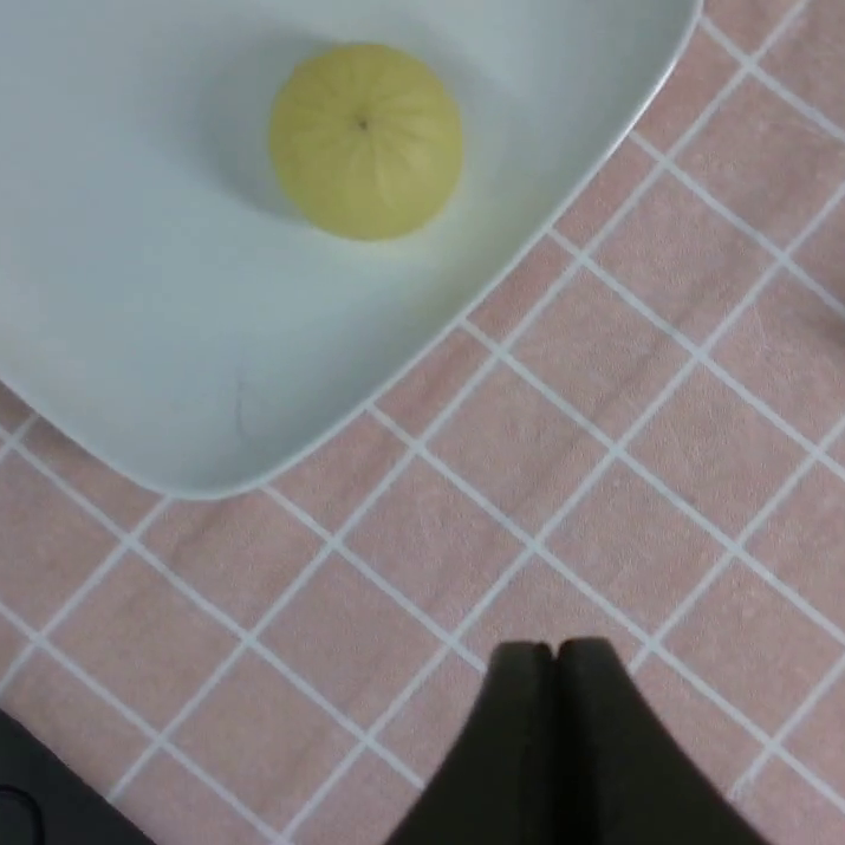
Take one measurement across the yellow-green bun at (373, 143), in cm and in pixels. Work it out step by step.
Actual span ~ 5.5 cm
Endpoints: (268, 143), (462, 143)
Span in the image = 462 - 268 = 194 px
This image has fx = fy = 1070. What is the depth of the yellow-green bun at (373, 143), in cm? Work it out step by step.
Depth = focal length * actual span / span in the image = 1070 * 5.5 / 194 = 30.3 cm
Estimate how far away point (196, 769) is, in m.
0.335
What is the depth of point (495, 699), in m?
0.100
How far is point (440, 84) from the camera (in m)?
0.313
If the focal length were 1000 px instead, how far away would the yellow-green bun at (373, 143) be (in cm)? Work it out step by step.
Depth = focal length * actual span / span in the image = 1000 * 5.5 / 194 = 28.4 cm
